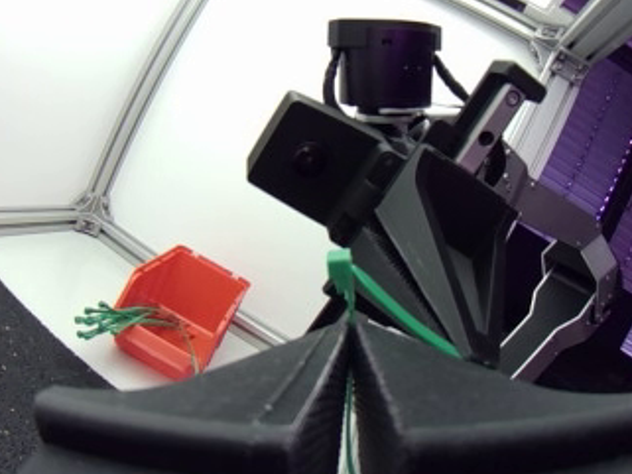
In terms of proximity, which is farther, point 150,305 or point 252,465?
point 150,305

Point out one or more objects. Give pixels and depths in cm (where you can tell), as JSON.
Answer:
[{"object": "tie", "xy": [373, 292]}, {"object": "red box", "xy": [178, 307], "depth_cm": 75.5}]

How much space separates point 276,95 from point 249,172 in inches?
26.83

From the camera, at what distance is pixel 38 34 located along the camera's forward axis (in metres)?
0.554

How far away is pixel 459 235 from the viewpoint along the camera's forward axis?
0.159m

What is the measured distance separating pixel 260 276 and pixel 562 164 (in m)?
2.146

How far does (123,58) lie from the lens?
777 millimetres

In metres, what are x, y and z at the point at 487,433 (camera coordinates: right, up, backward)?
(0.016, -0.019, -0.037)

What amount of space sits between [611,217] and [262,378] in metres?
2.687

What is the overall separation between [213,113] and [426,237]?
797mm

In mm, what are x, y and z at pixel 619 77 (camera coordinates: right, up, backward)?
(1849, 962, -2151)

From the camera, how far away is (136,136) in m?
0.889

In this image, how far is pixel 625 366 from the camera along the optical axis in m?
1.125

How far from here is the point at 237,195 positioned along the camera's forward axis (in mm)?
856

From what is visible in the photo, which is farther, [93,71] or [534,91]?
[93,71]

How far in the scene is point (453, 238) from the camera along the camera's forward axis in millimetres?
159

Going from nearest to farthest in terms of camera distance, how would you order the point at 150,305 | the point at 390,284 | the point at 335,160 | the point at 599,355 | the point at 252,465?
the point at 252,465
the point at 390,284
the point at 335,160
the point at 150,305
the point at 599,355

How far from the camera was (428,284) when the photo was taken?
0.125m
